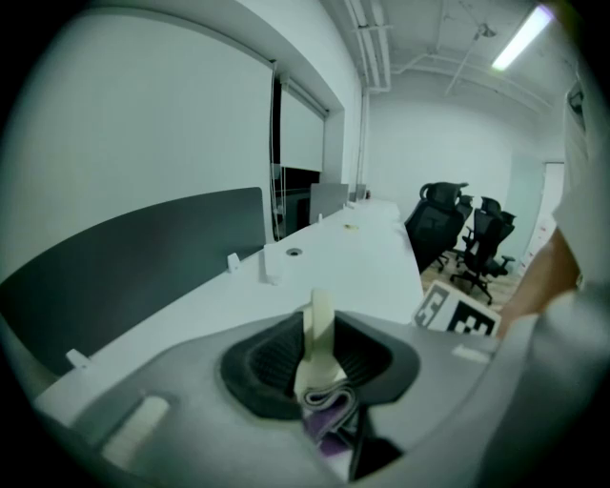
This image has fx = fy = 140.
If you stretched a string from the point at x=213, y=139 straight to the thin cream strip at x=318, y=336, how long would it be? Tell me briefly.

70.2 cm or so.

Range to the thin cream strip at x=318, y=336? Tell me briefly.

9.5 cm from the camera.

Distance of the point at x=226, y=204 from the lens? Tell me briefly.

Approximately 38.0 cm.

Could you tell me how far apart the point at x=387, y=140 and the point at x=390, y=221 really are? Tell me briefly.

Around 199.7 cm.

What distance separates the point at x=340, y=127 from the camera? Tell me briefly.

Roughly 121.3 cm from the viewpoint.

